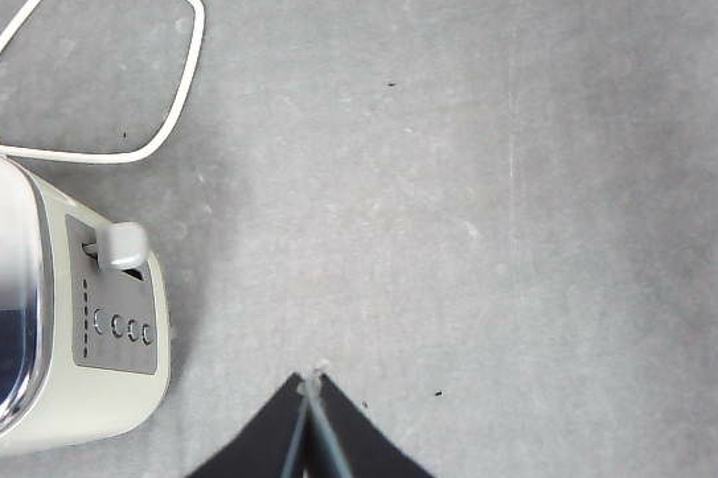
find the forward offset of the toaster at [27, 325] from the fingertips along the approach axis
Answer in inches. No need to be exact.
about 6 in
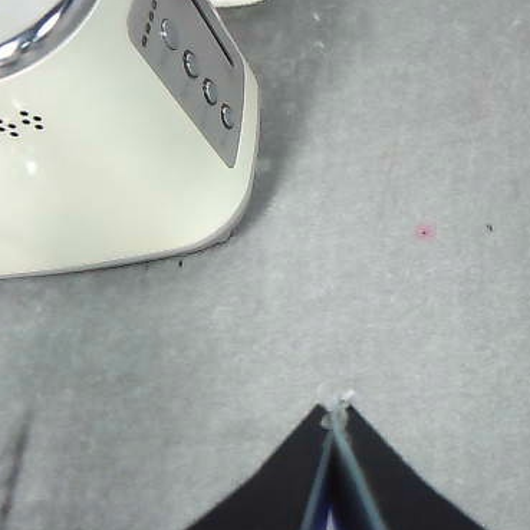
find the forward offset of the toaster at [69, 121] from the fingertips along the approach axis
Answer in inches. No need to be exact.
about 7 in
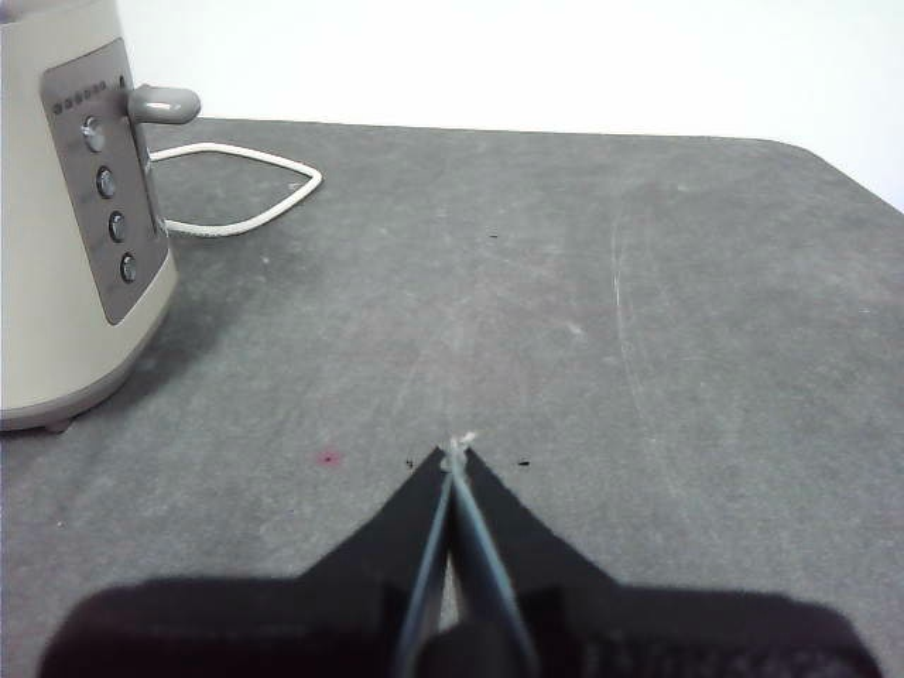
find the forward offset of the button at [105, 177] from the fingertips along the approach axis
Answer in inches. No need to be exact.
about 7 in
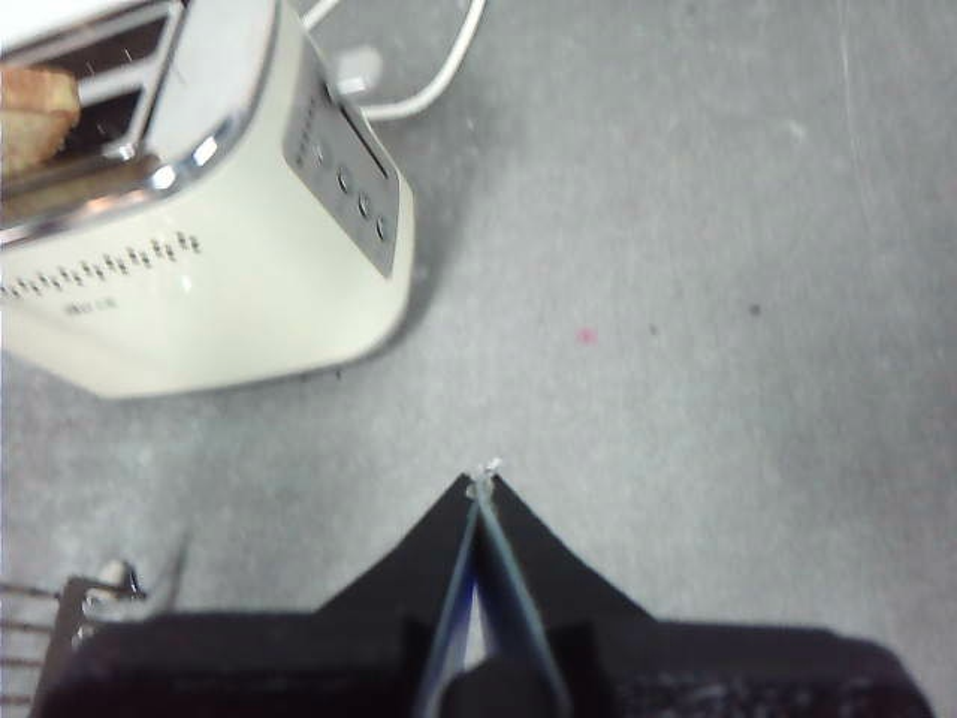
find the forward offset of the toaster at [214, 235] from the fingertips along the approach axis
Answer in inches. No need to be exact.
about 7 in
